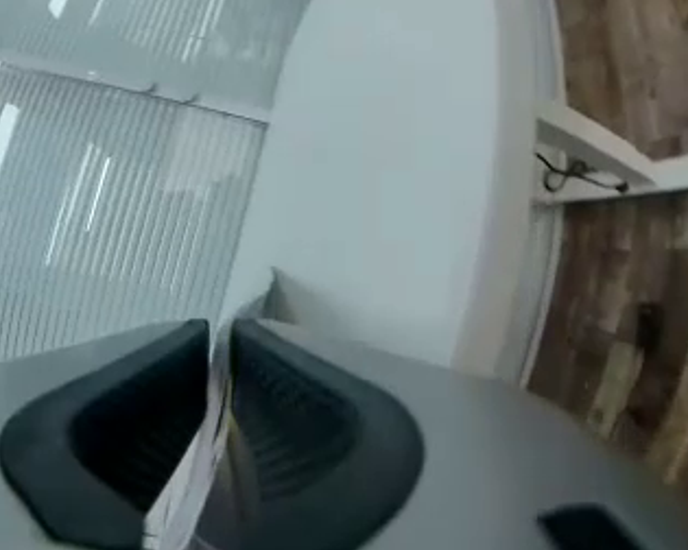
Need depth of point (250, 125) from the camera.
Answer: The camera sees point (250, 125) at a depth of 0.628 m.
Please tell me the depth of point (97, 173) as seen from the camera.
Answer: The z-distance from the camera to point (97, 173) is 0.526 m.
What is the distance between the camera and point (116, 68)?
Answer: The z-distance from the camera to point (116, 68) is 0.487 m.
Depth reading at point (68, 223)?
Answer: The camera is separated from point (68, 223) by 0.525 m.
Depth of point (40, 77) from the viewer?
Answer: From the viewpoint of this photo, point (40, 77) is 0.418 m away.
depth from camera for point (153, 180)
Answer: The distance from the camera to point (153, 180) is 0.576 m.
